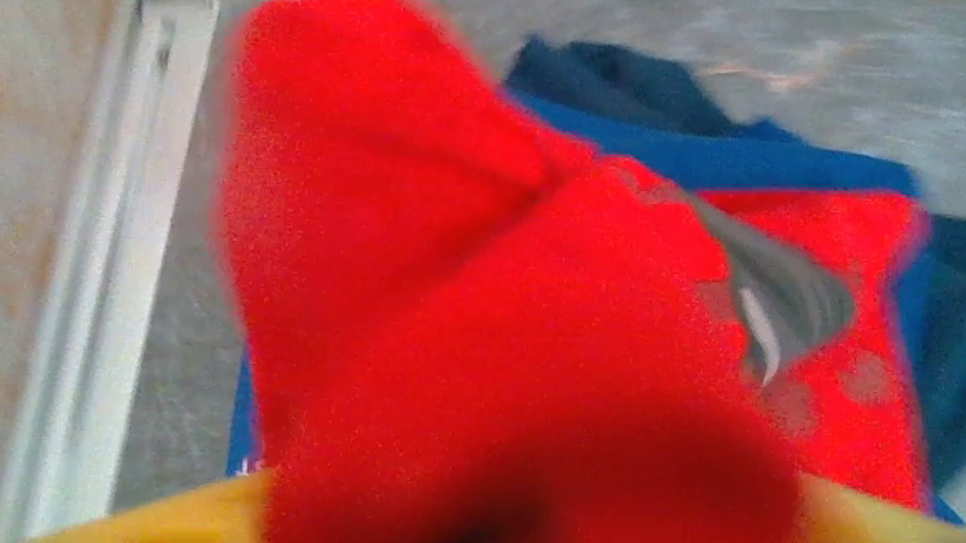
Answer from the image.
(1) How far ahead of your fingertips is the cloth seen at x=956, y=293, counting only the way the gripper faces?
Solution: 13.9 cm
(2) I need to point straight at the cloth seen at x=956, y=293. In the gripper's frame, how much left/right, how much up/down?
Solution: right 17.3 cm; down 5.2 cm
